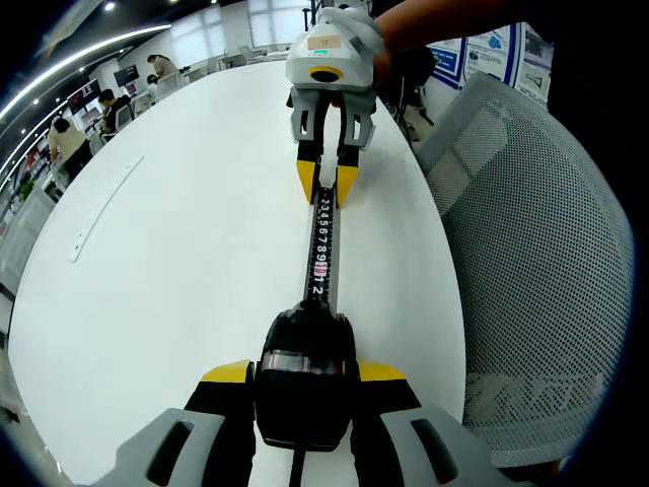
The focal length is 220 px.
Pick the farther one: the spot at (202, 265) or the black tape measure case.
spot at (202, 265)
